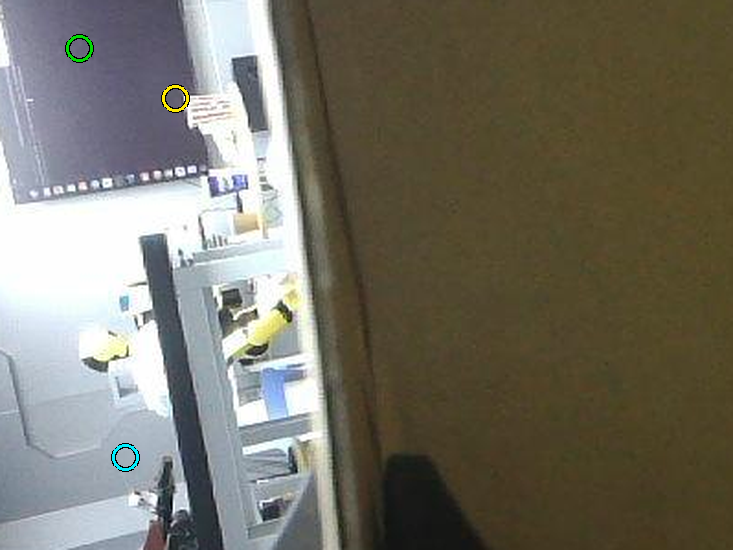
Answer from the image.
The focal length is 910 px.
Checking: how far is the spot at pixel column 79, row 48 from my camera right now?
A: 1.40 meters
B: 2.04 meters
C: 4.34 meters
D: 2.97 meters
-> C
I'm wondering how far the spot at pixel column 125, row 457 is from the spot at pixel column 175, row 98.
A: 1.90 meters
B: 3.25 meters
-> A
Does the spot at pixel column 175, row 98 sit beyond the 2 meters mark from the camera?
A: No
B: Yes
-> B
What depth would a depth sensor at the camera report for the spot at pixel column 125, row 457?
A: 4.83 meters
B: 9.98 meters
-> A
